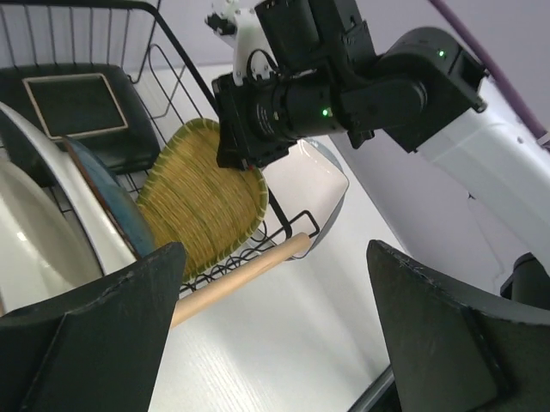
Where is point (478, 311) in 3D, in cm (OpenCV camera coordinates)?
(4.3, 2.2, 7.1)

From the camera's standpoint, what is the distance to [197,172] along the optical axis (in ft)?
1.434

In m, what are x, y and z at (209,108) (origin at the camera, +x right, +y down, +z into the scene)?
(-0.137, -0.199, 0.666)

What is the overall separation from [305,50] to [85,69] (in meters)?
0.414

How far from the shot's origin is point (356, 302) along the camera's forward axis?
2.069 ft

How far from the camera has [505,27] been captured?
557 mm

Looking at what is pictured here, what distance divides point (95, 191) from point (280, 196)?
37.3cm

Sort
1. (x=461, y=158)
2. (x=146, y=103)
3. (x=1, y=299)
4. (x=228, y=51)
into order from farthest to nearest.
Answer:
(x=228, y=51) → (x=146, y=103) → (x=461, y=158) → (x=1, y=299)

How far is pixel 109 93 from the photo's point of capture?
50.1 centimetres

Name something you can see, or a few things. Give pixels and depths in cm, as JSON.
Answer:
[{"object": "mustard ribbed plate", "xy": [200, 206], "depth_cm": 44.2}, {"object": "white square dish", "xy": [317, 176], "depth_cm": 69.5}, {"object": "black-rimmed teal square plate", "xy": [76, 106], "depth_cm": 46.7}]

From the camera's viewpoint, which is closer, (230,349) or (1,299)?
(1,299)

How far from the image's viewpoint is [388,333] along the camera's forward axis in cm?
12.4

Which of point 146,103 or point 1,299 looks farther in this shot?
point 146,103

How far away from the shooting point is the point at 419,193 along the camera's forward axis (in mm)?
763

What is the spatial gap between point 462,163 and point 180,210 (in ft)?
1.110

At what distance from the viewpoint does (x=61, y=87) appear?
47.0 centimetres

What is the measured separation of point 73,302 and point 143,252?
252mm

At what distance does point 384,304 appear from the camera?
5.01 inches
